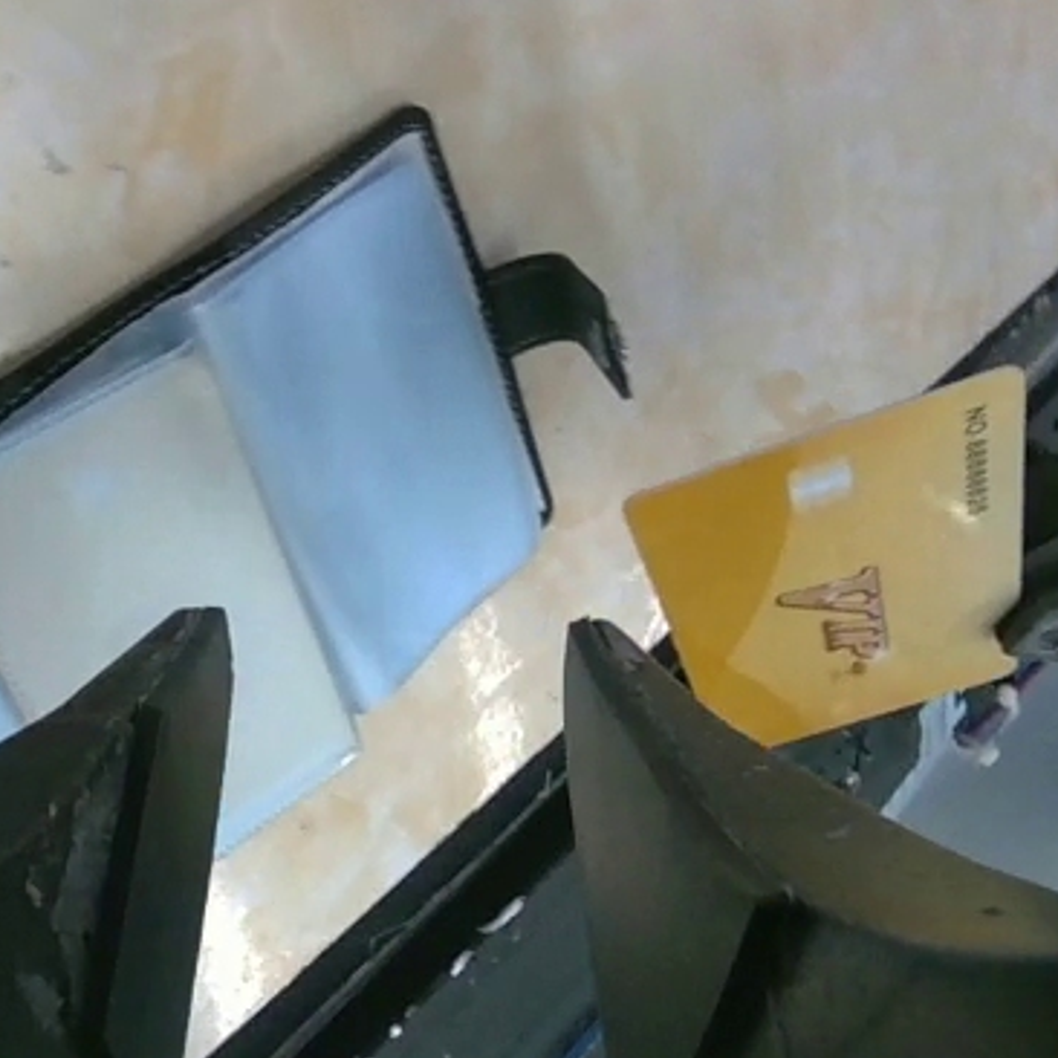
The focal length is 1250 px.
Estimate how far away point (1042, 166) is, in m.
0.476
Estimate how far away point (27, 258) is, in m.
0.198
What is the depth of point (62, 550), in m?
0.201
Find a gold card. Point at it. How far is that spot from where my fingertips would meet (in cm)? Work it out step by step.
Where the fingertips would meet: pixel (387, 652), depth ≈ 14.9 cm
Gold card: pixel (831, 553), depth ≈ 17.7 cm
Ahead = object depth - fingertip depth = 17.7 - 14.9 = 2.8 cm
Right of the fingertips ≈ 6.3 cm
Down from the fingertips ≈ -1.0 cm
Distance = √(ahead² + right² + down²) = √(2.8² + 6.3² + (-1.0)²) = 7.0 cm
